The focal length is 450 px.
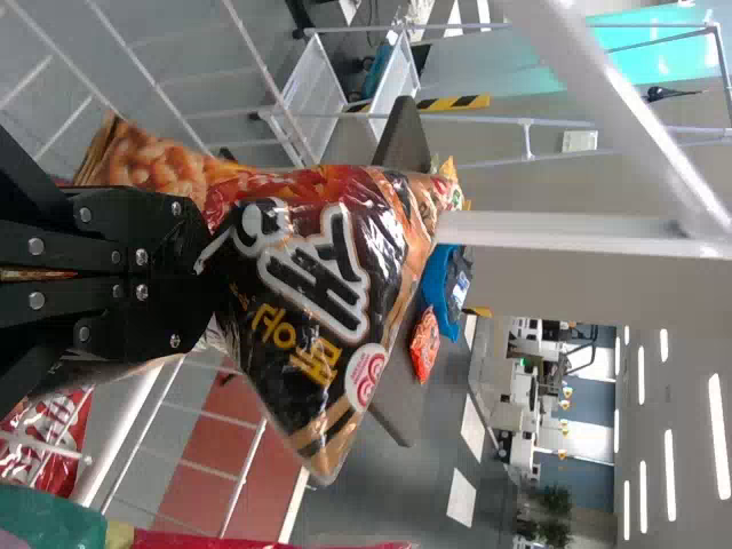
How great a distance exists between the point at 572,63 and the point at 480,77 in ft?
6.859

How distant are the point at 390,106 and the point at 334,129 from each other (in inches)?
20.17

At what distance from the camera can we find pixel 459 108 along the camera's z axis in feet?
6.277

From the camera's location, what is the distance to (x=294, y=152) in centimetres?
195.2

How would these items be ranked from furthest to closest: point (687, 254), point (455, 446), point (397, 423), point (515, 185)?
point (455, 446)
point (515, 185)
point (397, 423)
point (687, 254)

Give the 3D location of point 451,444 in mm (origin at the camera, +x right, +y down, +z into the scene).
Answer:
(905, 1954, 5079)

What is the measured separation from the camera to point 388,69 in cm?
172.8

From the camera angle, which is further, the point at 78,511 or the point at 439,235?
the point at 439,235

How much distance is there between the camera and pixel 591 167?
63.40 inches

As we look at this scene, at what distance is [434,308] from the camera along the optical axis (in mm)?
1388

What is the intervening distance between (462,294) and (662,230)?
1.343 m

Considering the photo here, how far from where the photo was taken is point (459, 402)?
5274mm

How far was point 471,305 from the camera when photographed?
2.261 meters

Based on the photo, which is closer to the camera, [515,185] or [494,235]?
[494,235]

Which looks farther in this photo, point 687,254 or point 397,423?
point 397,423

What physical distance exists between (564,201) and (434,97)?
824 mm

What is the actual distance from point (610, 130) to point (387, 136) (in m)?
0.990

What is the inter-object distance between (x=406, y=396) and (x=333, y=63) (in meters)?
1.783

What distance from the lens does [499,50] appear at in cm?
210.9

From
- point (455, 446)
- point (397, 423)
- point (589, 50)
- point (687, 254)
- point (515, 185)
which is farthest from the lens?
point (455, 446)

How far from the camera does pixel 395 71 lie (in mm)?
1790

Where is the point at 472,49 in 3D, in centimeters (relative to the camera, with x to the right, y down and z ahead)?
(50.4, -110.2, 221.6)

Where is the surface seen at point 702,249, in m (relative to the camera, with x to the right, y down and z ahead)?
(0.168, -0.011, 0.227)
